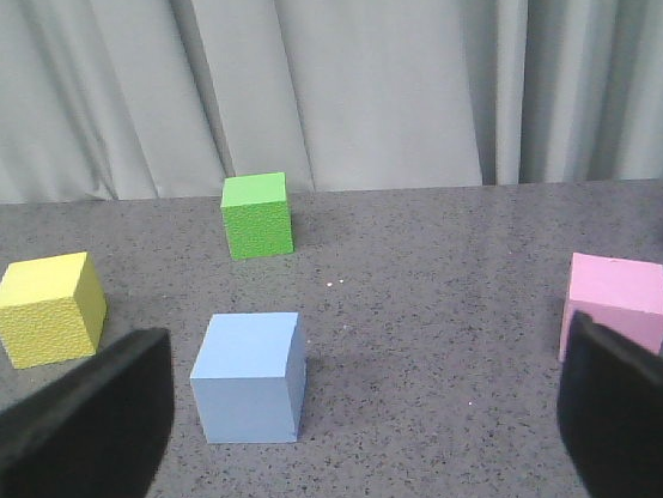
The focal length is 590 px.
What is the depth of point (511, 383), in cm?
42.1
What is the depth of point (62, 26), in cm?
61.1
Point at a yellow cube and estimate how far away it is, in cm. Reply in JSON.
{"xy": [47, 308], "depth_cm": 43.9}
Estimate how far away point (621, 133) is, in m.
0.68
